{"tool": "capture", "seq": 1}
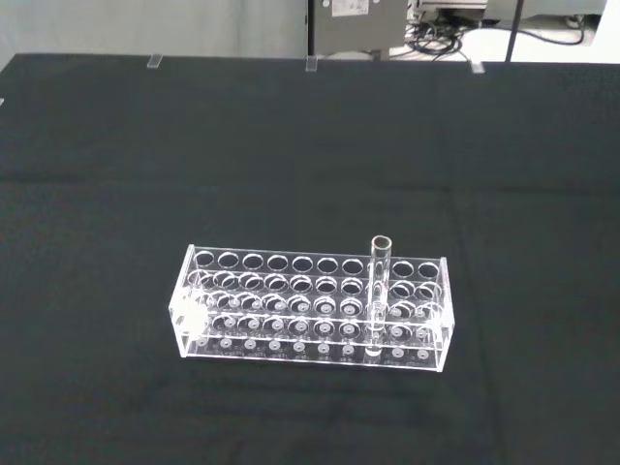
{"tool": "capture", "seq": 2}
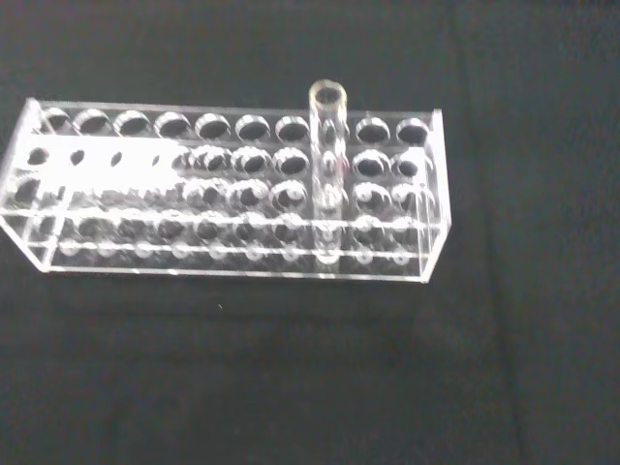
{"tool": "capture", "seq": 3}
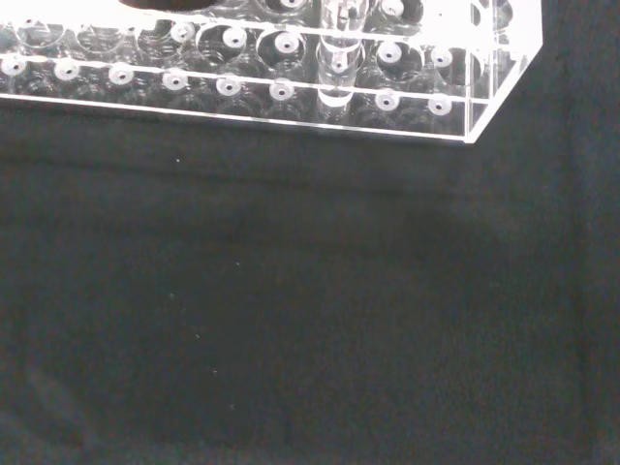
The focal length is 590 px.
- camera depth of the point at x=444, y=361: 0.240m
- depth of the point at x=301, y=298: 0.245m
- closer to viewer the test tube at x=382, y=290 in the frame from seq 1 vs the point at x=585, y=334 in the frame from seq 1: The test tube at x=382, y=290 in the frame from seq 1
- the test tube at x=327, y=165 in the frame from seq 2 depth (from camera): 0.305m
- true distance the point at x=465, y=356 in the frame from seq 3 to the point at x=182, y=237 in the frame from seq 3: 0.127m
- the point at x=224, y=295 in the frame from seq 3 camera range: 0.243m
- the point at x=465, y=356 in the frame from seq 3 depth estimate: 0.241m
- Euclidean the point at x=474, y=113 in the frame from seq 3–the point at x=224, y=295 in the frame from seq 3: 0.131m
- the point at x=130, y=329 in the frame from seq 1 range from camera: 0.589m
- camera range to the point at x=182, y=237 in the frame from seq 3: 0.249m
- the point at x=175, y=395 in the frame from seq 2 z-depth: 0.340m
